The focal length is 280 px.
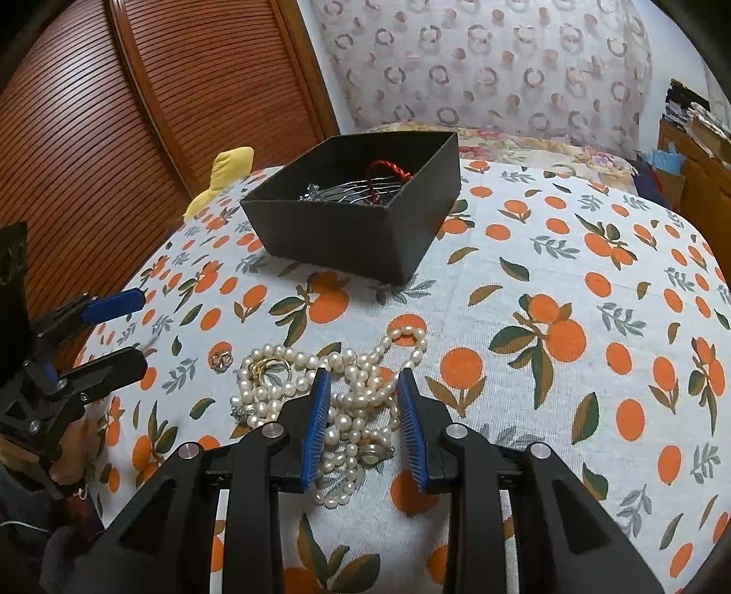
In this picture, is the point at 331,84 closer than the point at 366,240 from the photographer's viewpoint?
No

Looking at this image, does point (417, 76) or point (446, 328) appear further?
point (417, 76)

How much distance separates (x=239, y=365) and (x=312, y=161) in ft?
0.620

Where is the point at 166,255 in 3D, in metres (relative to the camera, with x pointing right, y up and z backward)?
(-0.271, 0.073, -0.314)

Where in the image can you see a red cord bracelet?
[389, 172]

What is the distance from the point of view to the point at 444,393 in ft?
0.402

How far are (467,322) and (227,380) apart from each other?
0.146m

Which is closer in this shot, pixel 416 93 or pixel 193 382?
pixel 193 382

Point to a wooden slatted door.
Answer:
(114, 137)

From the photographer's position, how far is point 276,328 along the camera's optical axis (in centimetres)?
17.5

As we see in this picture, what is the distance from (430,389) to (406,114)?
86.45 inches

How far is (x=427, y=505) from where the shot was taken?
92 millimetres

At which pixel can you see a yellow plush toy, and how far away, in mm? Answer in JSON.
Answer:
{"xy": [224, 178], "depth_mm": 532}

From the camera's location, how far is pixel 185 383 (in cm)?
16.3

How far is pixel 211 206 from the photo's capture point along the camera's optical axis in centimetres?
37.6

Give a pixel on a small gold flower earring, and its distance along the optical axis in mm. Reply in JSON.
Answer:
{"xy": [223, 360], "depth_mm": 169}

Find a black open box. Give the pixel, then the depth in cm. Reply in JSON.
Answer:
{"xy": [357, 229], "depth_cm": 14.9}

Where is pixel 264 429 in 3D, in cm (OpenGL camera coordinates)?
(-3.1, -3.7, -7.8)

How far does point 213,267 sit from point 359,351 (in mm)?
188

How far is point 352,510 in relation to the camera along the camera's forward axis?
0.320ft

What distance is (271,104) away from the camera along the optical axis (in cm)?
86.9

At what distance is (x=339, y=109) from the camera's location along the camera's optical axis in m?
1.822
